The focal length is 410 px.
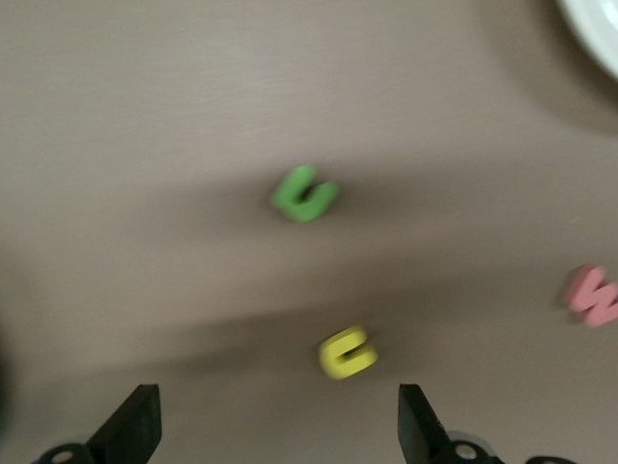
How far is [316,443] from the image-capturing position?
0.241 meters

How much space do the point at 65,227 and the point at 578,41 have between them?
0.273 metres

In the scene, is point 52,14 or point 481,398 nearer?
point 52,14

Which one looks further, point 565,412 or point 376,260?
point 565,412

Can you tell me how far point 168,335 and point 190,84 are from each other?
0.133 meters

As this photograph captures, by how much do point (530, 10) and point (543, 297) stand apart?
14.9 cm

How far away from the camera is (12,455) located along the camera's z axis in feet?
0.763

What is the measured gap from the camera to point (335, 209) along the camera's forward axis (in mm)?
211

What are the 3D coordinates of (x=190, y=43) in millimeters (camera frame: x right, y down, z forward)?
(-56, -89, 191)

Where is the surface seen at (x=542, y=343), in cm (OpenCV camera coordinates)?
(13.6, 6.5, 23.4)

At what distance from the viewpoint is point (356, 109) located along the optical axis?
201 millimetres

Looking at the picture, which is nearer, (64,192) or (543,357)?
(64,192)

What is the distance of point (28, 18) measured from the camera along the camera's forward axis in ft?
0.607

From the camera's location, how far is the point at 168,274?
0.703 ft

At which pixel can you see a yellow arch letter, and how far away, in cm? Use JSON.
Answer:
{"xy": [346, 353], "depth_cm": 22.7}

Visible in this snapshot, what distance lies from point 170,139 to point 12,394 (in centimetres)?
17.2

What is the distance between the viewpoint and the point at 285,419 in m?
0.237

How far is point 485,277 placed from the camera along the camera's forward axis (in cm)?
22.4
